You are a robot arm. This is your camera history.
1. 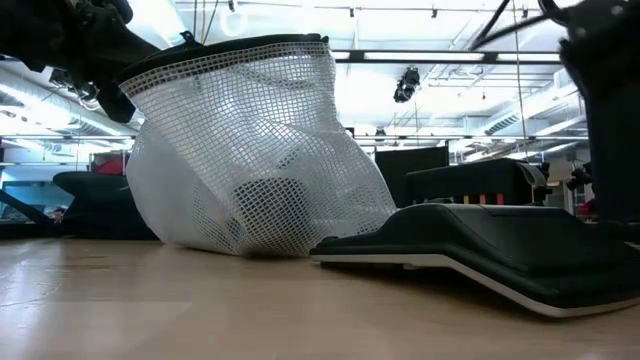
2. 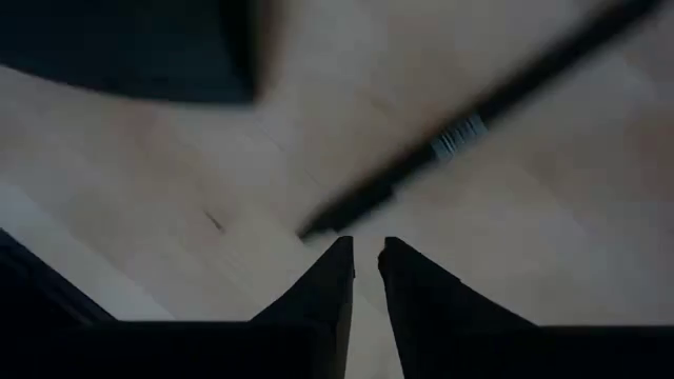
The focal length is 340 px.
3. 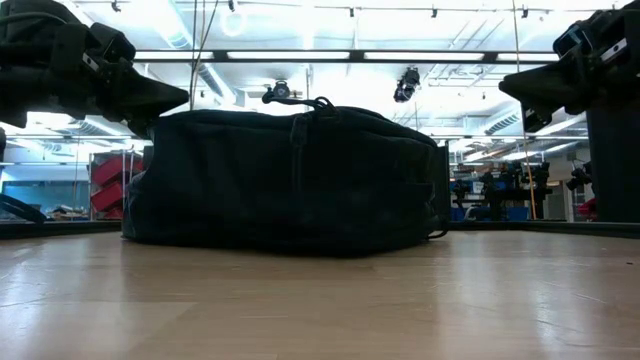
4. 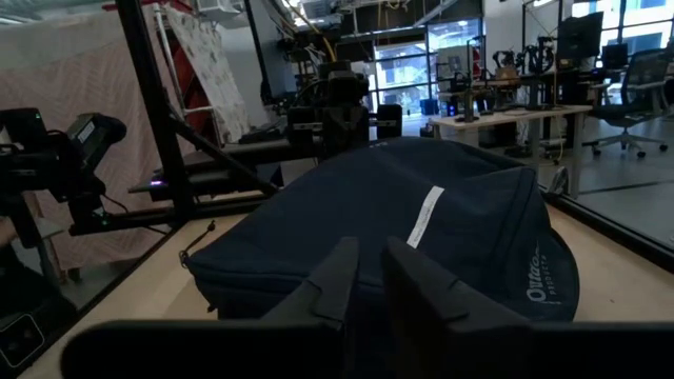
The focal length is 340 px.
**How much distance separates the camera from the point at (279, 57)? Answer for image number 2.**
It's about 5.0 in away.

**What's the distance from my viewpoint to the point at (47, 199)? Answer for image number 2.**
6.9 in or so.

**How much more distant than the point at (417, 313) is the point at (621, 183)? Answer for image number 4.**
Close to 109.5 in.

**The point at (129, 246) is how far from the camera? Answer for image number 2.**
6.7 in.

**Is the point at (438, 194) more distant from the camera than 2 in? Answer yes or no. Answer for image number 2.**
Yes.

